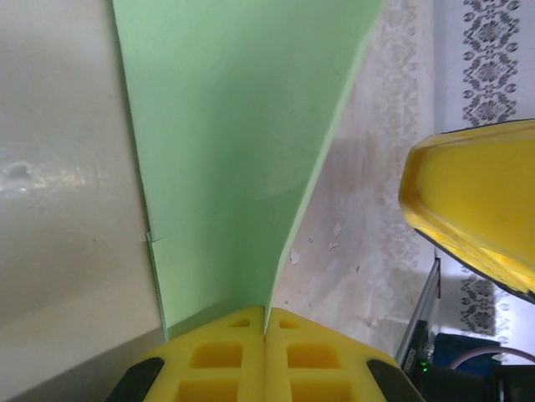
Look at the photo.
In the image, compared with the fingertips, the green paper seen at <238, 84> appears higher.
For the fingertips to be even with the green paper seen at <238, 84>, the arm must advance 2.8 cm.
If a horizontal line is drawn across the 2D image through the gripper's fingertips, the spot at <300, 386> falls below it.
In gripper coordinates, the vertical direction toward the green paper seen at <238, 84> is up.
